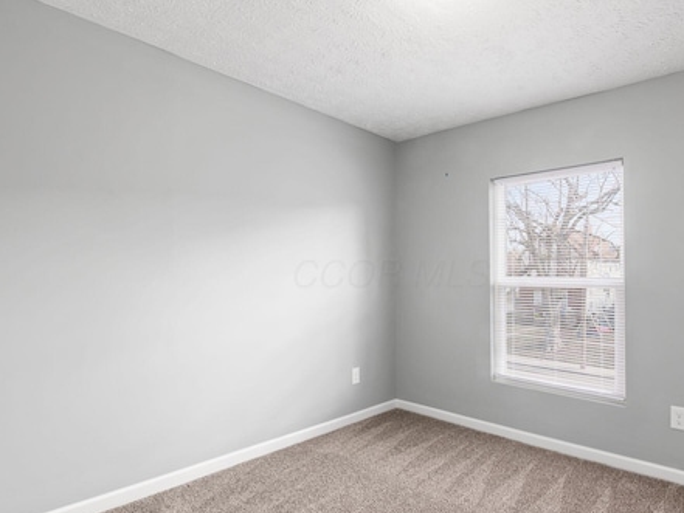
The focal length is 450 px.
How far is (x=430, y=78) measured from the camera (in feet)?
9.20

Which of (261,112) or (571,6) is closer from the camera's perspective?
(571,6)

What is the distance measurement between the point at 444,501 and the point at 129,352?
187 cm

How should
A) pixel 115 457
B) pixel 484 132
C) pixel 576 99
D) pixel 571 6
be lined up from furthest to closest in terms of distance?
pixel 484 132 → pixel 576 99 → pixel 115 457 → pixel 571 6

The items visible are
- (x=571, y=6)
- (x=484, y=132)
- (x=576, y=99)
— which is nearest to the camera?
(x=571, y=6)

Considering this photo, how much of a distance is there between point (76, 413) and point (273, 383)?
45.5 inches

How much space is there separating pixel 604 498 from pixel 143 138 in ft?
10.5

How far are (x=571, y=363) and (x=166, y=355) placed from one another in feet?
8.54

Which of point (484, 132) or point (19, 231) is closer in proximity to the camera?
point (19, 231)

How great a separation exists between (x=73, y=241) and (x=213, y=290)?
2.54 feet

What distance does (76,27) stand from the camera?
7.90ft

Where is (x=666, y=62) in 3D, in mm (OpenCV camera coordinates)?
(1846, -1099, 2396)

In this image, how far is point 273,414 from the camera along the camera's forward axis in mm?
3116

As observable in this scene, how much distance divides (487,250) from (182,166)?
2211 mm

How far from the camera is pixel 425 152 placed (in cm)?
387

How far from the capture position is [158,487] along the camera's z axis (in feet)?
8.47

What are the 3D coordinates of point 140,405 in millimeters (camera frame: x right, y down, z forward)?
(-1077, 816, 2547)

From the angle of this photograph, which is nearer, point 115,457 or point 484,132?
point 115,457

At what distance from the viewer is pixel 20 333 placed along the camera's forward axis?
86.6 inches

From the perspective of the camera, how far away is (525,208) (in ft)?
10.7

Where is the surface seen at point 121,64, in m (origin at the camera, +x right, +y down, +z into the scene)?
(-1.14, -1.00, 2.55)

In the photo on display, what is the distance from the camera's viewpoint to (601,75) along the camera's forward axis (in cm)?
260

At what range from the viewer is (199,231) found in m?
2.81
